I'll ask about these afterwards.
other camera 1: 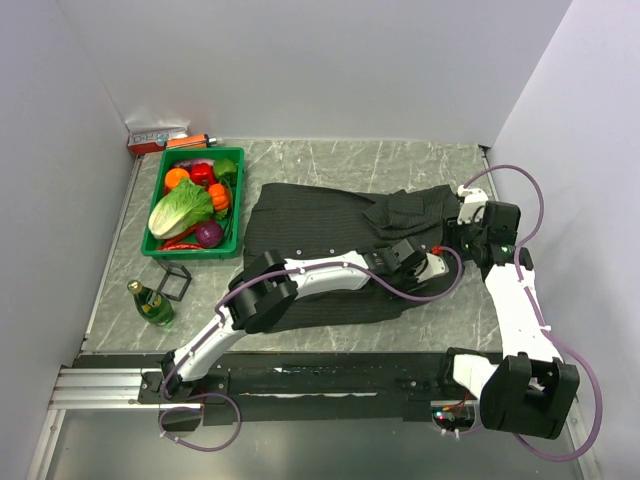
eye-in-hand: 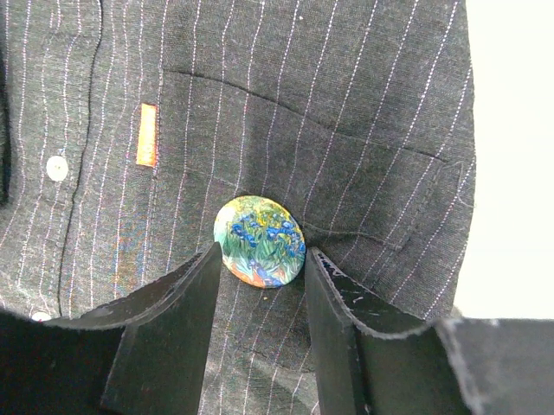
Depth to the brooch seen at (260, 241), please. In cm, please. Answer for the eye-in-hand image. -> I'd estimate 13.7 cm.
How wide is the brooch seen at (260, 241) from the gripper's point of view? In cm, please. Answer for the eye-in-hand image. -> It's about 4.2 cm across.
